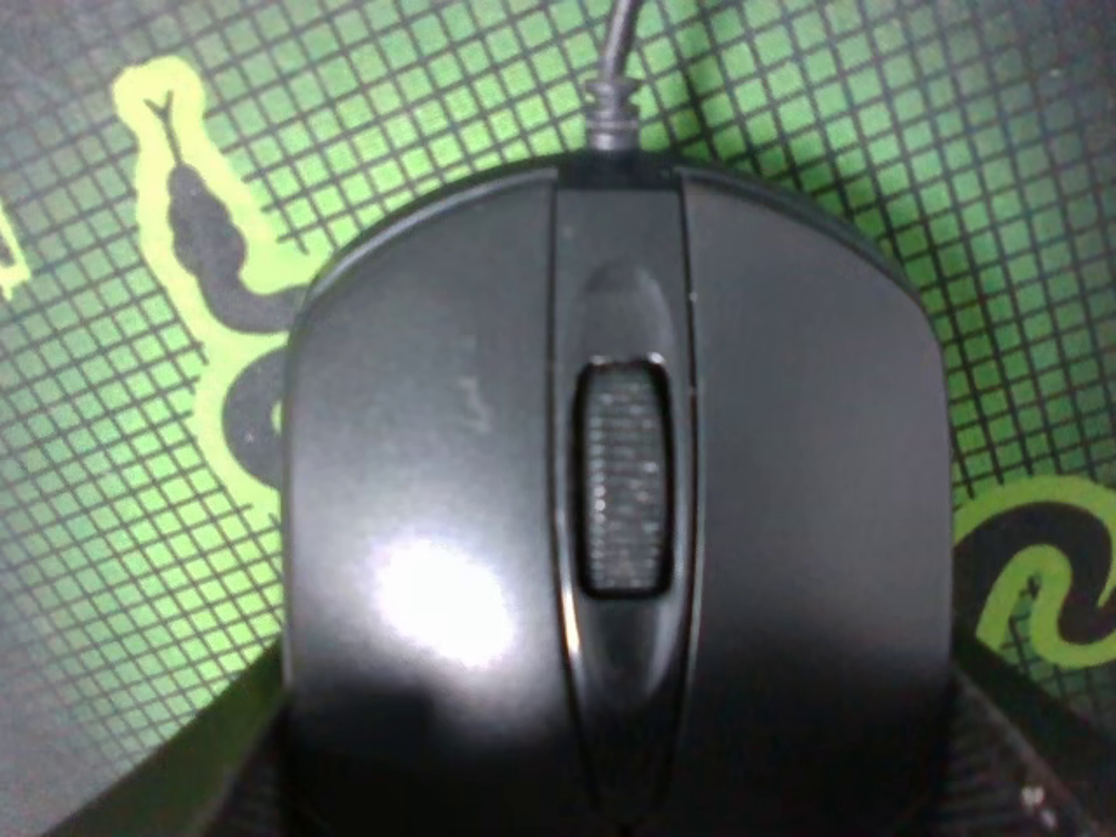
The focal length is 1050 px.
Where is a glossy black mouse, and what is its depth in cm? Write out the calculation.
Position in the image: (618, 431)
Edges: (285, 496), (949, 496)
Span in the image = 949 − 285 = 664 px
Real span ≈ 5.8 cm
Depth = focal length × real span / span in the image = 1050 × 5.8 / 664 = 9.2 cm
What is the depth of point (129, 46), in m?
0.114
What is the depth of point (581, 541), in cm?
9.1
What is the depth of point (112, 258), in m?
0.124
